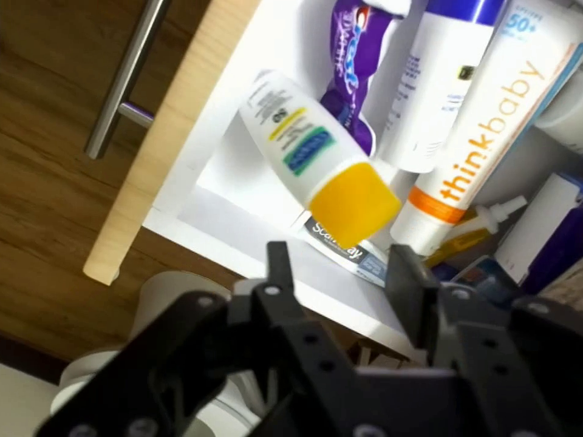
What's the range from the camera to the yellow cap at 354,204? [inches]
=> 8.8 inches
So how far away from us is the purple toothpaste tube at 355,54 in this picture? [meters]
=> 0.253 meters
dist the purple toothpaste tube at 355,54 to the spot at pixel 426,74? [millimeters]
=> 40 millimeters
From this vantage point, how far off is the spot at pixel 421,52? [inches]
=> 9.8 inches
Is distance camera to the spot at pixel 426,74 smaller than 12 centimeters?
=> No
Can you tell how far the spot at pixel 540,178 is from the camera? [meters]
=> 0.304 meters
